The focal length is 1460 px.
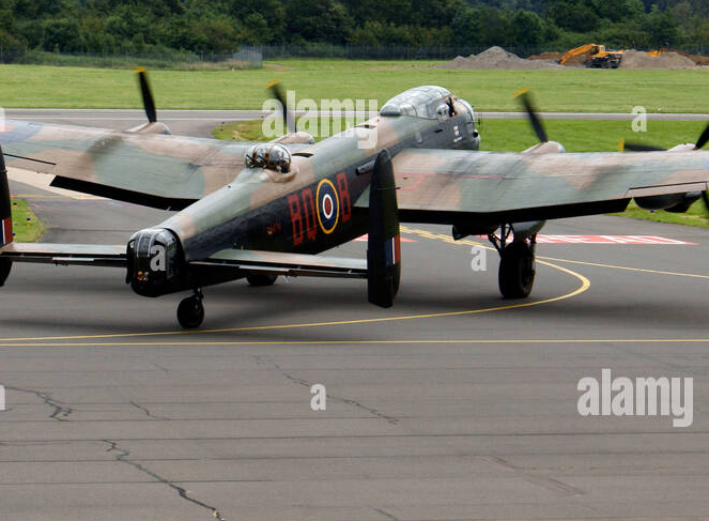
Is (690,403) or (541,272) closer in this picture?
(690,403)

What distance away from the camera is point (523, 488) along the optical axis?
640 inches

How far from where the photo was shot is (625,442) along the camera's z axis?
1851cm

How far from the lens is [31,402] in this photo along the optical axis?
20.0 m

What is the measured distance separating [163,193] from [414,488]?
1640 cm

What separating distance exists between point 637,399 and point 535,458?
150 inches

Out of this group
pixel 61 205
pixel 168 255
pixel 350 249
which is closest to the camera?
pixel 168 255

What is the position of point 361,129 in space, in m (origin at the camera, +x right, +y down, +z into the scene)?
(0.16, -2.77, 30.85)

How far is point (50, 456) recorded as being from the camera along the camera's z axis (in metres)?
17.2

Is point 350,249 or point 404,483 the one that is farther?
point 350,249

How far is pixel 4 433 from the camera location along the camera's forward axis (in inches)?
718

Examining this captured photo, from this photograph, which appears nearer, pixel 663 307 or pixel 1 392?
pixel 1 392

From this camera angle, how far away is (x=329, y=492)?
52.2 ft

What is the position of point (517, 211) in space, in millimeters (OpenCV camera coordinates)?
(3239, -984, 29174)

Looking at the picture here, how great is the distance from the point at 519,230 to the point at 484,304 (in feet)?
6.09

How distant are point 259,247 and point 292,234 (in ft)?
3.56

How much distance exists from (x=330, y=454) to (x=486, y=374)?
18.4 ft

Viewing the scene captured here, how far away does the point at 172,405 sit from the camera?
65.8ft

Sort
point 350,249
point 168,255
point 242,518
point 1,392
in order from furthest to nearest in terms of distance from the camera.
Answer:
point 350,249
point 168,255
point 1,392
point 242,518

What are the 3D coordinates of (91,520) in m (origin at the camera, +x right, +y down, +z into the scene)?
(-2.61, 2.57, 14.59)

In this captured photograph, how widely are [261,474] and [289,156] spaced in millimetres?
11749

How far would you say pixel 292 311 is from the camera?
28.4m

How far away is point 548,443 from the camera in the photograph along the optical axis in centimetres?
1842
